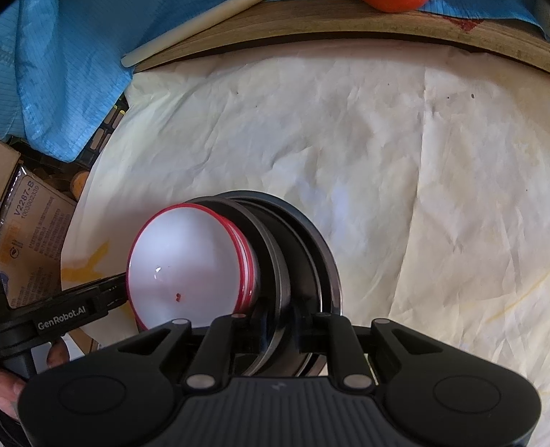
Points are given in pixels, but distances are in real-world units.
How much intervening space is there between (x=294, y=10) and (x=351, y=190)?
0.183 metres

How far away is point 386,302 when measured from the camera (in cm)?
16.4

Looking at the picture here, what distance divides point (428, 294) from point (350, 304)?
56 millimetres

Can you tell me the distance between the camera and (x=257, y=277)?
13.2 cm

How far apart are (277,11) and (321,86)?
0.093 meters

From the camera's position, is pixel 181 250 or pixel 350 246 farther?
pixel 350 246

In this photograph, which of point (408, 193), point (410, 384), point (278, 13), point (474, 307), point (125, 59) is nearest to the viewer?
point (410, 384)

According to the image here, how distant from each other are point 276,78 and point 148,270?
0.732 ft

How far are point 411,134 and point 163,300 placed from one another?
0.708 feet

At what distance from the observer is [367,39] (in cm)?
20.9

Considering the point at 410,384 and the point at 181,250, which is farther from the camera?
the point at 181,250

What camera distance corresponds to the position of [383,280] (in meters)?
0.169

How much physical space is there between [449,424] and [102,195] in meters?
0.389

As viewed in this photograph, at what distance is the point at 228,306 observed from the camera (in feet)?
0.418

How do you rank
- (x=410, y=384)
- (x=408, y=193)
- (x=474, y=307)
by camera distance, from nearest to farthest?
(x=410, y=384)
(x=474, y=307)
(x=408, y=193)

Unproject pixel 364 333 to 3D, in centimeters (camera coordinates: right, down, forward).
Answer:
(3.2, 3.9, 8.6)

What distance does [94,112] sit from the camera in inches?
11.53

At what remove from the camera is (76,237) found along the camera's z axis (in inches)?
11.33

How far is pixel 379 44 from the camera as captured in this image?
0.671 feet

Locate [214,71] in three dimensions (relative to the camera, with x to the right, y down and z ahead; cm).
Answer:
(-7.9, -19.7, 29.9)

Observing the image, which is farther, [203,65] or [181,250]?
[203,65]

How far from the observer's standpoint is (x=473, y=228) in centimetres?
15.2

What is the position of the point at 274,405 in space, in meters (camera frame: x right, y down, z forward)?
(0.000, 0.038, 0.046)
